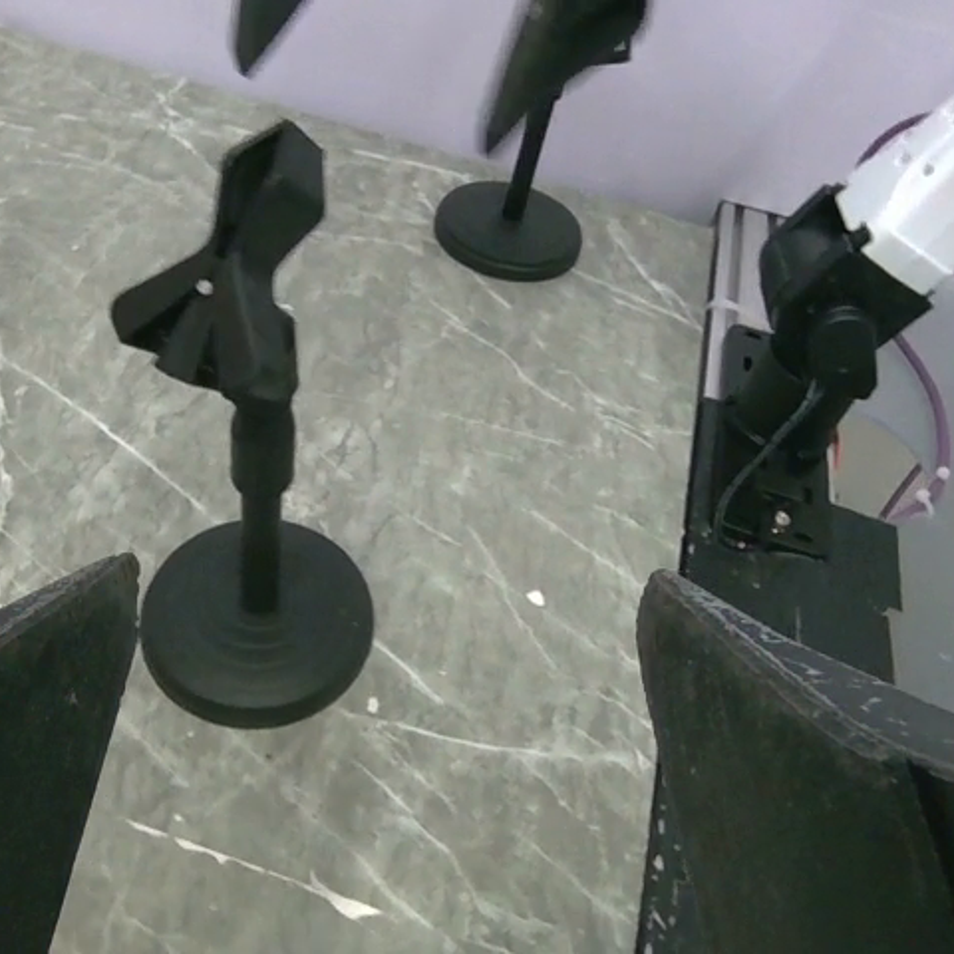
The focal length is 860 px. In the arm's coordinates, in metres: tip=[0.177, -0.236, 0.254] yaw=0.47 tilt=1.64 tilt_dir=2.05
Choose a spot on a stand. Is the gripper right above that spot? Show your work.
Stand: pixel (257, 601)
Spot straight below the gripper: below the picture
Gap right in the picture ≈ -0.044 m
Gap up in the picture ≈ 0.138 m
Picture right, in the arm's axes = (cos(yaw), sin(yaw)) = (cos(0.47), sin(0.47)) = (0.892, 0.453)
Picture up, in the arm's axes = (-sin(yaw), cos(yaw)) = (-0.453, 0.892)
Move = gap right · picture right + gap up · picture up = -0.044 · (0.892, 0.453) + 0.138 · (-0.453, 0.892) = (-0.102, 0.103) m
Goal = tip + move = (0.177, -0.236) + (-0.102, 0.103) = (0.075, -0.133) m
Distance to move = √((-0.102)² + 0.103²) = 0.145 m
Lined up (within 0.02 m)? 0.145 ≥ 0.02, so no
